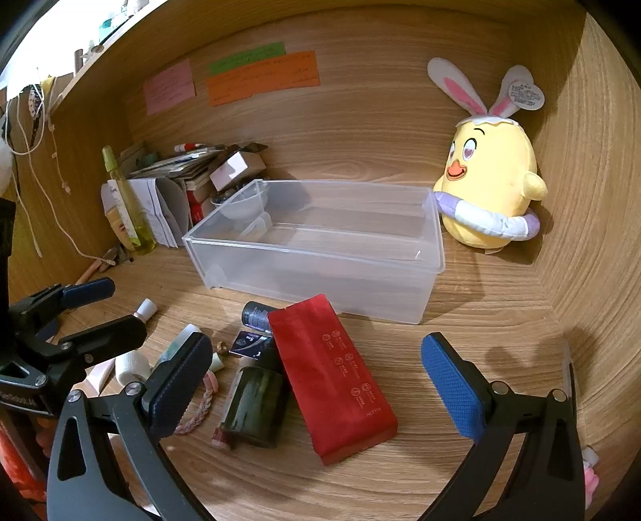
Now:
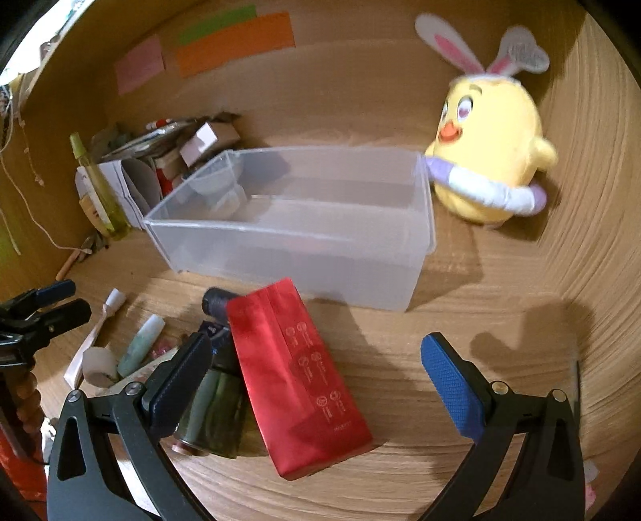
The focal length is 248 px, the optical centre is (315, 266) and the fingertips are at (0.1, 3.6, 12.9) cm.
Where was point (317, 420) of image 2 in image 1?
[352, 408]
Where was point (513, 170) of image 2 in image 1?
[510, 202]
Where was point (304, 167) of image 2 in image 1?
[326, 199]
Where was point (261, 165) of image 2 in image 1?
[286, 195]
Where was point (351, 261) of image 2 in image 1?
[371, 281]
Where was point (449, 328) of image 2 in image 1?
[455, 337]
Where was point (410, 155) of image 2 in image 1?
[421, 191]
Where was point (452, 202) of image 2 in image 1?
[458, 232]
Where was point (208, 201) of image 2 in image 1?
[238, 225]
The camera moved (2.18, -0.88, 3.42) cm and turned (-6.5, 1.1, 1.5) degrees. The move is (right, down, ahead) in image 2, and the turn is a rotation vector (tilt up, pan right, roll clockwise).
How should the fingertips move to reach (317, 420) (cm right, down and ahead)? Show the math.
Same point in image 1: (352, 408)
Lens distortion: noticeable, but triangulation still works here
With the camera's turn undone = (352, 408) rotated by (6.5, -1.1, -1.5) degrees = (348, 372)
Disparity in y = 372 - 420 = -48 px
Pixels from centre = 372 - 266 = 106 px
Depth = (focal length * move down - pixels from centre * move ahead) / disparity = (248 * (-0.88) - 106 * 3.42) / (-48) = (-218.24 - 362.52) / (-48) = -580.76 / (-48) = 12.1 cm
Right of the camera ~ 0.1 cm
Down from the camera ~ 8.7 cm
From the fingertips = (right, down, depth) - fingertips = (0.1, 8.7, 12.1) - (0.1, 3.6, 12.9) = (0.0, 5.1, -0.8) cm
Between the fingers? no
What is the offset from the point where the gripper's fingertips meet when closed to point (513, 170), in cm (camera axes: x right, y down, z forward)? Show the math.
Same point in image 1: (510, 202)
Lens distortion: too large to triangulate
Estimated depth ~ 16.0 cm
Right of the camera ~ 18.3 cm
Down from the camera ~ -8.9 cm
From the fingertips = (right, down, depth) - fingertips = (18.3, -8.9, 16.0) - (0.1, 3.6, 12.9) = (18.2, -12.5, 3.1) cm
Between the fingers? no
